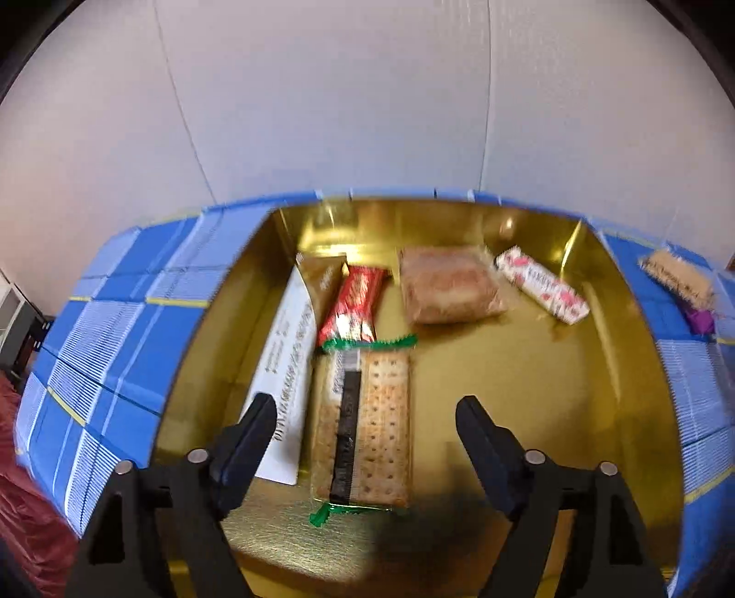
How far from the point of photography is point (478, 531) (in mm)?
109

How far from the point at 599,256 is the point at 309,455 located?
25.3cm

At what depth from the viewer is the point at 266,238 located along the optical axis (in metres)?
0.212

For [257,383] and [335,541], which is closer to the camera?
[335,541]

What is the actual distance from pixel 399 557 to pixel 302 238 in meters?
0.247

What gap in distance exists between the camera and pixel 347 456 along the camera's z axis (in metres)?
0.127

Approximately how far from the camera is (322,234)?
0.774ft

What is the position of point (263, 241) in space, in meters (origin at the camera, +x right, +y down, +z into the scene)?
(-0.081, -0.063, 0.208)

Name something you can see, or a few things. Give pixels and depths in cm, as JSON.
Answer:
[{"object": "cracker pack", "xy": [372, 423], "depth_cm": 13.7}, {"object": "gold box", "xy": [542, 414], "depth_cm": 14.4}, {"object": "red bar", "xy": [352, 305], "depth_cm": 18.7}]

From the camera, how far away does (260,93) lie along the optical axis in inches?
9.43

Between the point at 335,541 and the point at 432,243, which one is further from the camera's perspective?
the point at 432,243

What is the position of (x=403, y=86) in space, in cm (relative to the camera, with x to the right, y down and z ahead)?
(4.2, -25.6, 22.9)

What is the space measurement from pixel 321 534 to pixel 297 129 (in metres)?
0.388

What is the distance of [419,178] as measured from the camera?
1.051 feet

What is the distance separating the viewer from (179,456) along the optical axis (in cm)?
11.8

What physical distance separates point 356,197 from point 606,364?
0.772 ft

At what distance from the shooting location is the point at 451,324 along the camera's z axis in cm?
19.1

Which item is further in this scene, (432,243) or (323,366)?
(432,243)
